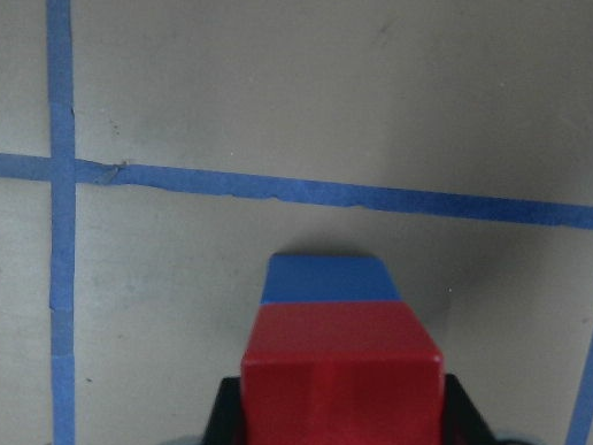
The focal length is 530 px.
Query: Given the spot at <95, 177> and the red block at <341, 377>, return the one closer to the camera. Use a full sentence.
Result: In this photo, of the spot at <95, 177> and the red block at <341, 377>, the one closer to the camera is the red block at <341, 377>.
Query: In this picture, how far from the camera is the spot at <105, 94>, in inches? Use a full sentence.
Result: The spot at <105, 94> has a depth from the camera of 8.3 inches.
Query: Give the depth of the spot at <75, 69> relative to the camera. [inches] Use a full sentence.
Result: The estimated depth of the spot at <75, 69> from the camera is 8.2 inches.
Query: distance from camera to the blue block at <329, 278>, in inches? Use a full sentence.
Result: The blue block at <329, 278> lies at roughly 7.9 inches from the camera.
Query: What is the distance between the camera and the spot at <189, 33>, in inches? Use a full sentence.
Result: The distance from the camera to the spot at <189, 33> is 8.0 inches.
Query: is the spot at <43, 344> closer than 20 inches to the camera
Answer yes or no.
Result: yes
